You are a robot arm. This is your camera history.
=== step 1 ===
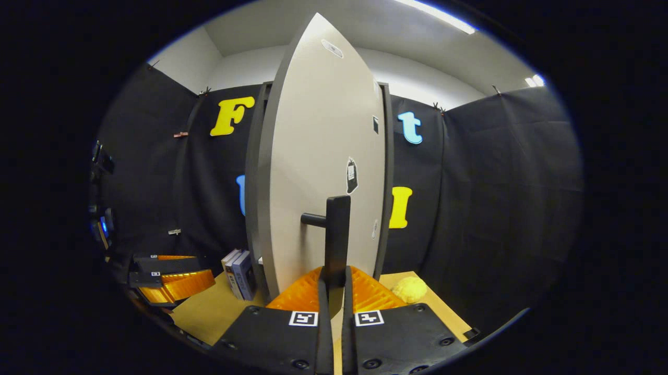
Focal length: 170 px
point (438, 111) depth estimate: 1.071 meters
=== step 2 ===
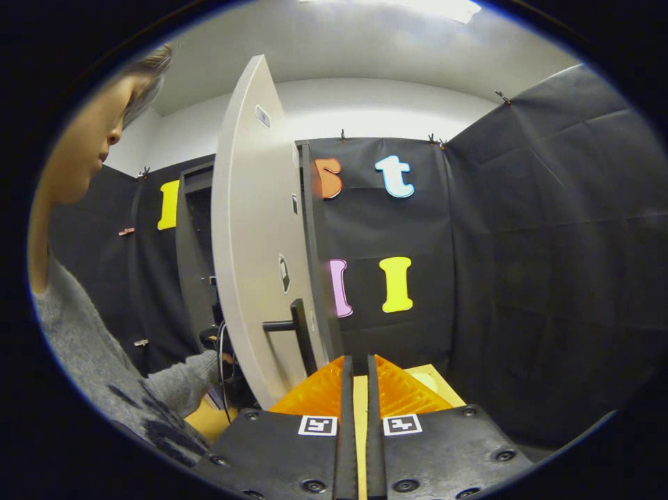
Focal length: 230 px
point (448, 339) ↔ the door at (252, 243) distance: 1.320 meters
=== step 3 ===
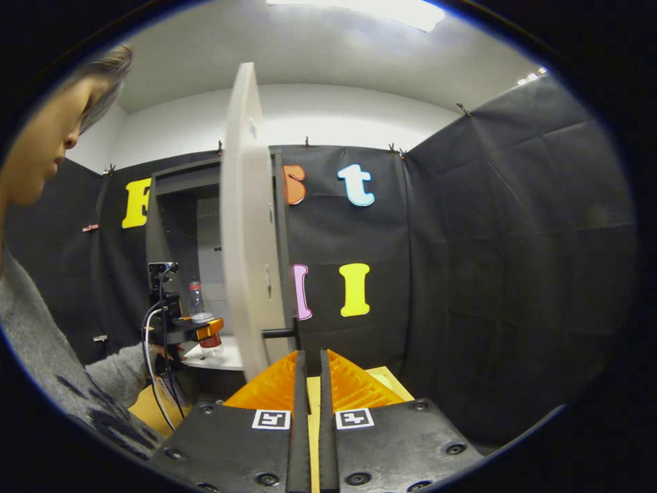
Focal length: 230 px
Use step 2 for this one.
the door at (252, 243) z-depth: 0.179 meters
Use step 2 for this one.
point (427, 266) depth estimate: 1.107 meters
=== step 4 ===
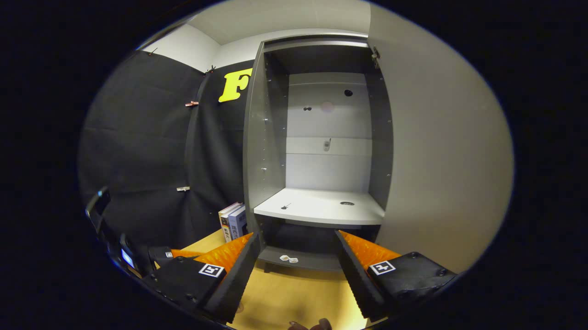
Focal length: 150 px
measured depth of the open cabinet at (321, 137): 0.576 meters
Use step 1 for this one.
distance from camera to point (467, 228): 0.831 meters
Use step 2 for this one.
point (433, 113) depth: 1.223 meters
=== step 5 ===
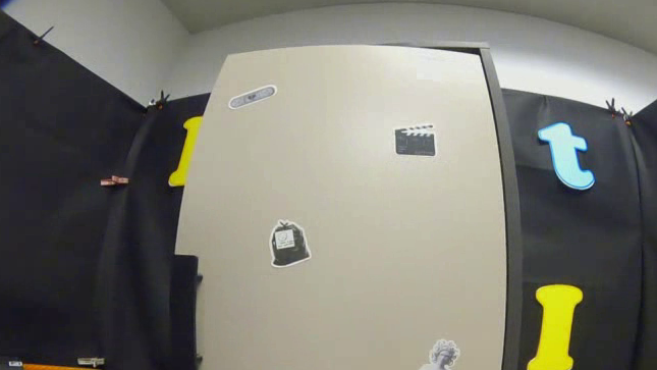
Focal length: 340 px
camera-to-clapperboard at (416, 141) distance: 0.363 meters
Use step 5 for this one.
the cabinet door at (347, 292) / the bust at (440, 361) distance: 0.125 meters
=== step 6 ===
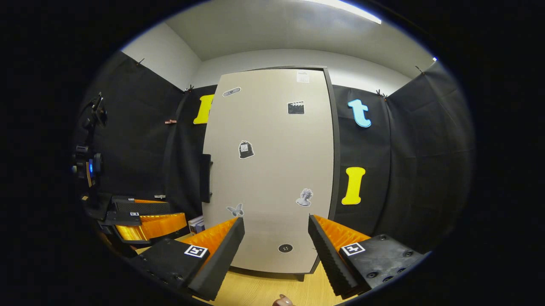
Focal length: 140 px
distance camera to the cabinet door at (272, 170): 0.344 meters
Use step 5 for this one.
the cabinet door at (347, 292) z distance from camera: 0.308 meters
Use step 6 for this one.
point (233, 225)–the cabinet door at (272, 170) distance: 0.227 meters
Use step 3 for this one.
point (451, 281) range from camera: 0.968 meters
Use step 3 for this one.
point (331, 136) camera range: 1.265 meters
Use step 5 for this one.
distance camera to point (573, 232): 0.801 meters
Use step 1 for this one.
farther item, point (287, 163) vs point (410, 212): Point (410, 212)
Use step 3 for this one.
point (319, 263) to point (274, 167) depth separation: 0.610 meters
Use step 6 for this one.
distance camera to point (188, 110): 0.998 meters
